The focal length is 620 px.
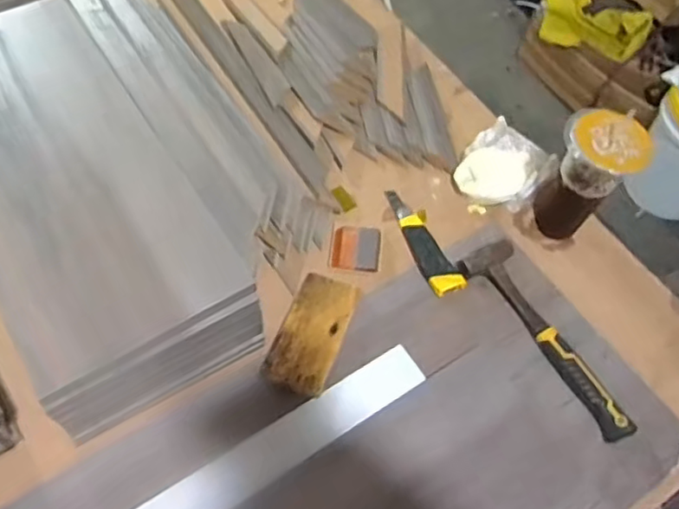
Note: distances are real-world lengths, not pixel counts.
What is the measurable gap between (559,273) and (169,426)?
21.25 inches

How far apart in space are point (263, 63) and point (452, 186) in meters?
0.342

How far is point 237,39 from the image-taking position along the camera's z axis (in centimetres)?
97.5

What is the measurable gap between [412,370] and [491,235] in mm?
239

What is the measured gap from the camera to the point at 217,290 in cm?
66.1

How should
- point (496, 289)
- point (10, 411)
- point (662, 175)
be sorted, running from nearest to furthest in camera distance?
point (10, 411) < point (496, 289) < point (662, 175)

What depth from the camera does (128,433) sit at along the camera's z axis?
706 millimetres

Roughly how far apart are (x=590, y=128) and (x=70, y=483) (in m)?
0.704

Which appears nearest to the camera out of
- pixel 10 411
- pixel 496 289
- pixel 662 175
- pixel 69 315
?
pixel 69 315

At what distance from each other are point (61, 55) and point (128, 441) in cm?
49.0

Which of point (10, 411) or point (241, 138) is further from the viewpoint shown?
point (241, 138)

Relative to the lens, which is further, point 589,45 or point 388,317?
point 589,45

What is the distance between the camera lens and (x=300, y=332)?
2.419 ft

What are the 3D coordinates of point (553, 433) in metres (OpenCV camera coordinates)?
(0.243, 0.203, 0.706)

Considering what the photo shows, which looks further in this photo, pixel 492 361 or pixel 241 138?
pixel 241 138

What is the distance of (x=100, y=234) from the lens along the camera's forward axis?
0.671 m

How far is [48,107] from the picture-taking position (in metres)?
0.758

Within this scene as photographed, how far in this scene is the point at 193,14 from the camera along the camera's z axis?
3.272 feet

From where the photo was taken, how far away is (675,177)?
1836 millimetres

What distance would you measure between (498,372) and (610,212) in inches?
57.95

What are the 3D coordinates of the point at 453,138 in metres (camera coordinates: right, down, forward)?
(0.177, -0.180, 0.967)

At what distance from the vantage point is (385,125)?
919 millimetres

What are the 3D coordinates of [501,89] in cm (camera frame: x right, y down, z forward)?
(57.3, -58.5, 220.7)
